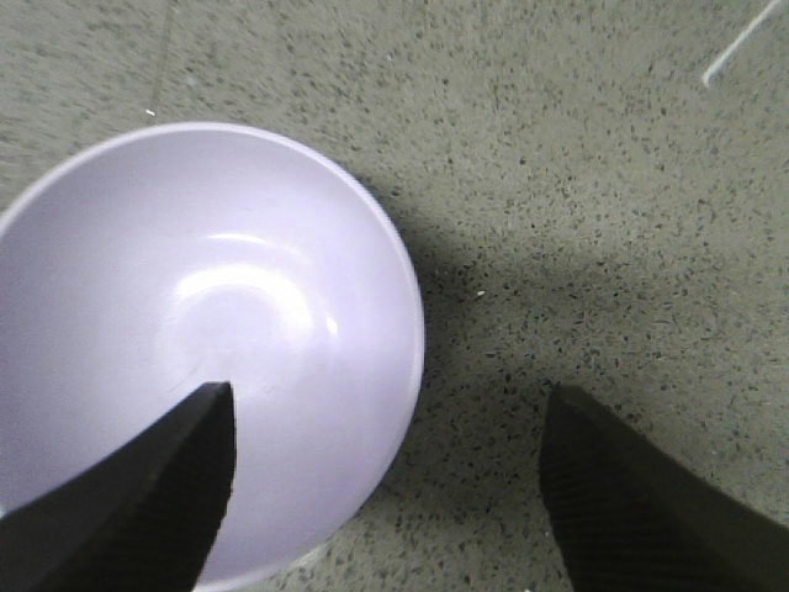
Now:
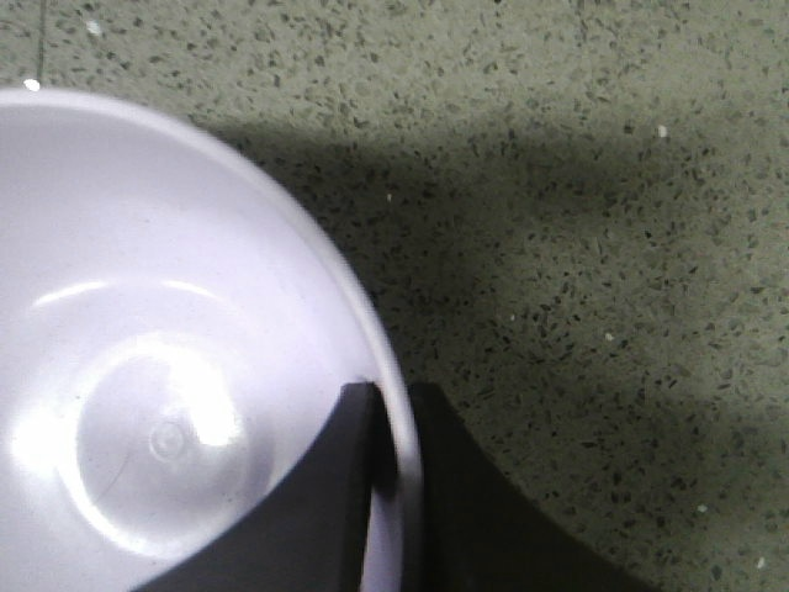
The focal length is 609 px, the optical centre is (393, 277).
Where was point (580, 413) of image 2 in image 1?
[488, 336]
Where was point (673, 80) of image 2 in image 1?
[552, 135]
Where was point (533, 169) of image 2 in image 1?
[464, 183]
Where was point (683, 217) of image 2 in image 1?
[557, 217]
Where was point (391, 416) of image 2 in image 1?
moved
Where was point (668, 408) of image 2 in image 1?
[545, 335]
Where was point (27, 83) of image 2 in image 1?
[148, 112]
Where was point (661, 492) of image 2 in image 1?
[539, 389]
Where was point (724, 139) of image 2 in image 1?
[583, 172]
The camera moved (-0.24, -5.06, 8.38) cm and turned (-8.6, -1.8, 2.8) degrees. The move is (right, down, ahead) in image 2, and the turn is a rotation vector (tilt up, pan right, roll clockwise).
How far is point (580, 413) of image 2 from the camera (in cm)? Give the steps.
Same point in image 1: (488, 336)
Lens distortion: small
Corrected for the turn = (488, 336) rotated by (8.6, 1.8, -2.8) degrees = (508, 239)
Disparity in y = 239 - 413 = -174 px
Pixels from centre = 239 - 277 = -38 px
Depth = (focal length * move down - pixels from centre * move ahead) / disparity = (609 * (-5.06) - (-38) * 8.38) / (-174) = (-3081.54 - (-318.44)) / (-174) = -2763.1 / (-174) = 15.9 cm
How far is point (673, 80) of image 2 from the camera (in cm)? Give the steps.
Same point in image 1: (552, 135)
Lens distortion: small
Corrected for the turn = (552, 135) rotated by (8.6, 1.8, -2.8) degrees = (571, 24)
Disparity in x = 571 - 673 = -102 px
Pixels from centre = 571 - 393 = 178 px
Depth = (focal length * move right - pixels from centre * move ahead) / disparity = (609 * (-0.24) - 178 * 8.38) / (-102) = (-146.16 - 1491.64) / (-102) = -1637.8 / (-102) = 16.1 cm
